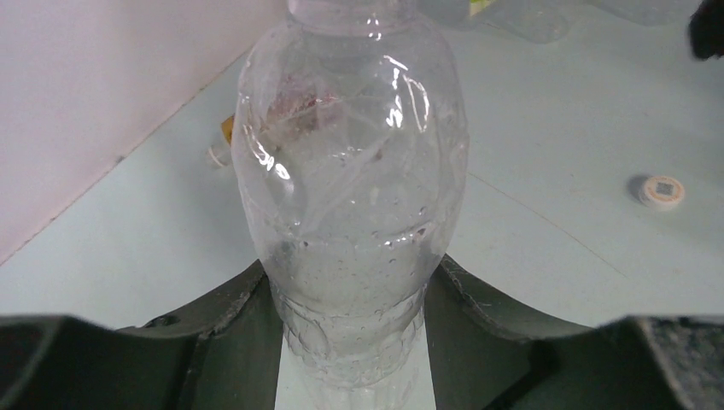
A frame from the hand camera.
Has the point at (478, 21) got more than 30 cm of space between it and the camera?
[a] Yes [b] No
[a] Yes
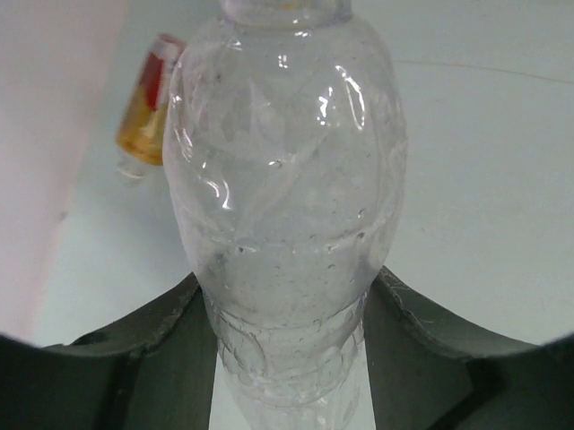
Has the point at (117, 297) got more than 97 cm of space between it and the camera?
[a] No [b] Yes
[a] No
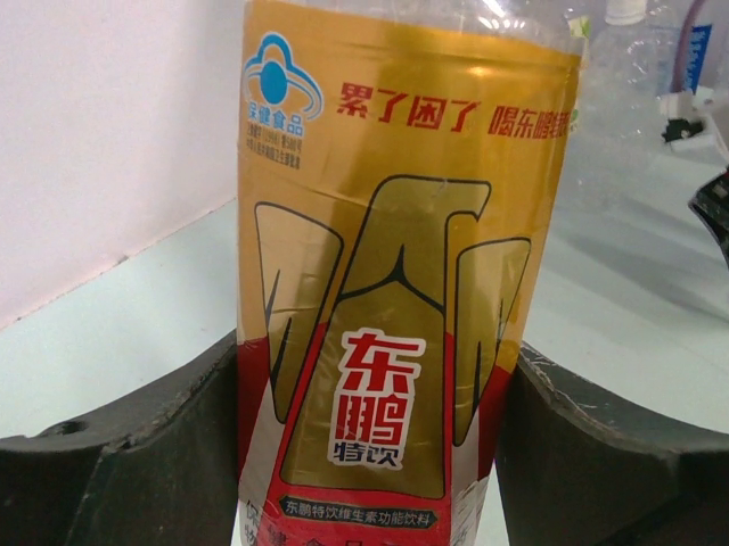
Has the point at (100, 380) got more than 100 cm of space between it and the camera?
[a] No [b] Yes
[a] No
